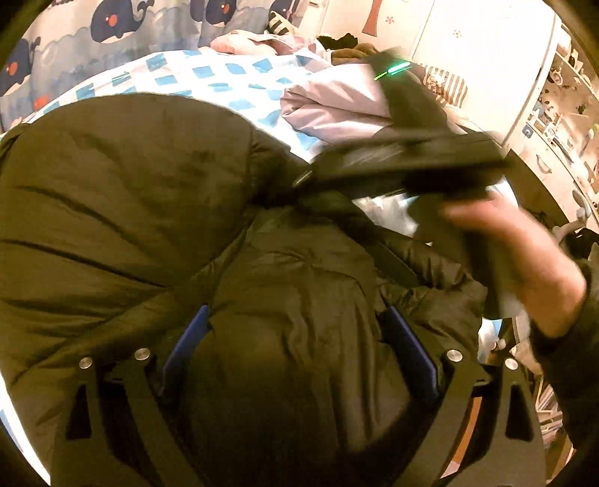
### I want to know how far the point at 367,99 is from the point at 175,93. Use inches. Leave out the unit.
17

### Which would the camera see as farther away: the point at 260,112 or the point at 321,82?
point at 260,112

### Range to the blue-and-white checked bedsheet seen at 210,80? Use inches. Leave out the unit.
19

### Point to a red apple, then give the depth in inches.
Not in view.

